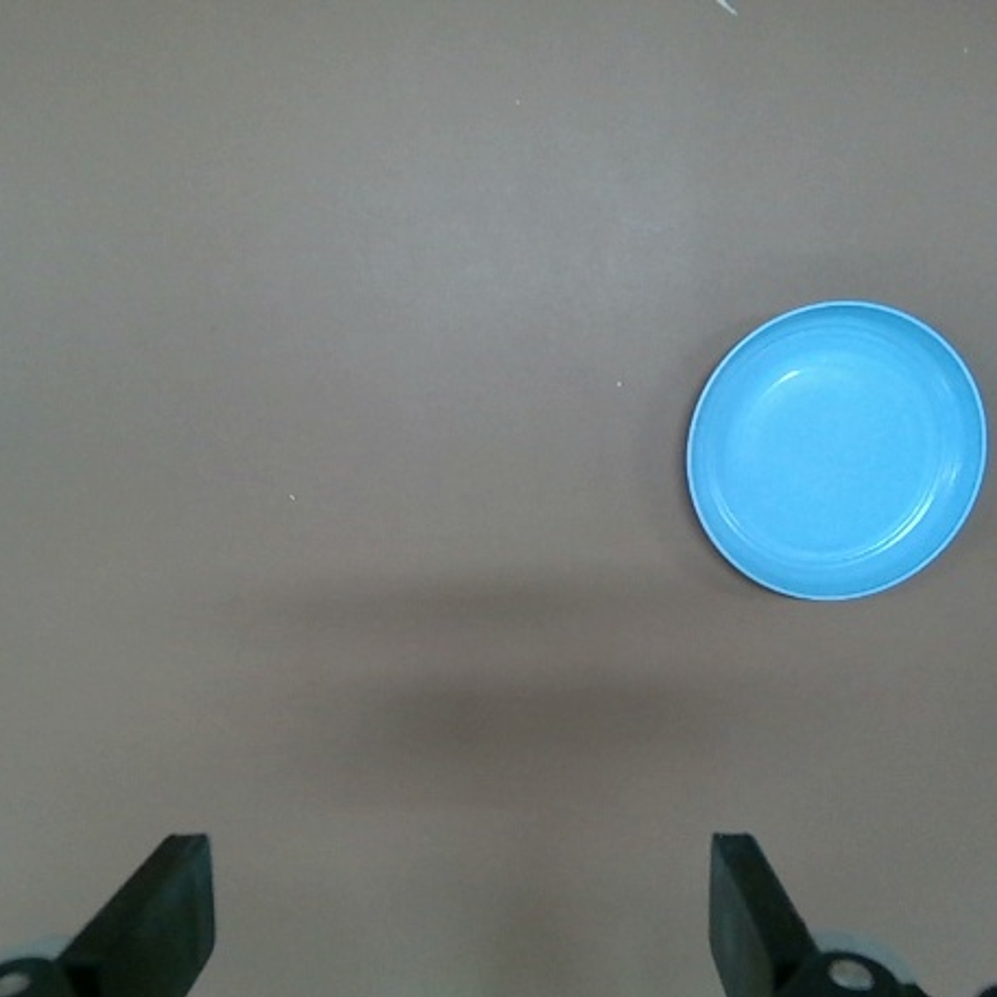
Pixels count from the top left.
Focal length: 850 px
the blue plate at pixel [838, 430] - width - 19 cm
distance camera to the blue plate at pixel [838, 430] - 57 cm
